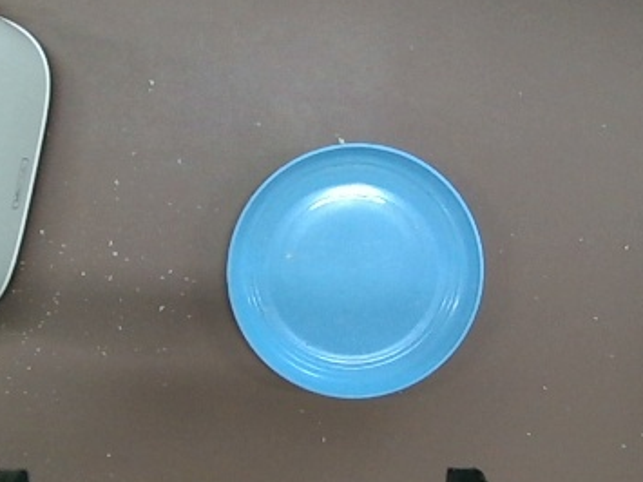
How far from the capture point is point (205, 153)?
0.549 m

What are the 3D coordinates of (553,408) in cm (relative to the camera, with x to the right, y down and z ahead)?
(19.2, 13.9, 59.6)

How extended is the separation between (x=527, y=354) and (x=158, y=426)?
308mm

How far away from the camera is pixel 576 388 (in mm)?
596

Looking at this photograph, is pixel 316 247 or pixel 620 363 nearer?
pixel 316 247

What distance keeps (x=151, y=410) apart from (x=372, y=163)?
0.869 ft

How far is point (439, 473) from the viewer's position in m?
0.592

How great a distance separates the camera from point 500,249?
22.78 inches

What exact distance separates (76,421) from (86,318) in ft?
0.278

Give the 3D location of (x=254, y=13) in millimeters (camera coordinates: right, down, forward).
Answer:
(-53, -178, 542)

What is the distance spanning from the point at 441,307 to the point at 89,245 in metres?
0.282

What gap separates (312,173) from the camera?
0.543 meters

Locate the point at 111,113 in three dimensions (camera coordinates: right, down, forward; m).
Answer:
(-0.165, -0.100, 0.539)

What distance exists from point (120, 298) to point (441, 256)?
0.841 ft

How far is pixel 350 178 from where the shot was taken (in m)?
0.550

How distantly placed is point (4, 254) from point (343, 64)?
29.5 centimetres

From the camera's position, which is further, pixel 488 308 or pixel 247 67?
pixel 488 308

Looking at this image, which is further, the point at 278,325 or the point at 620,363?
the point at 620,363

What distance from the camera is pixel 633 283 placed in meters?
0.592

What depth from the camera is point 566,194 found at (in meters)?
0.579

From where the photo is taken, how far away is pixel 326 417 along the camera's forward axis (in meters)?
0.578
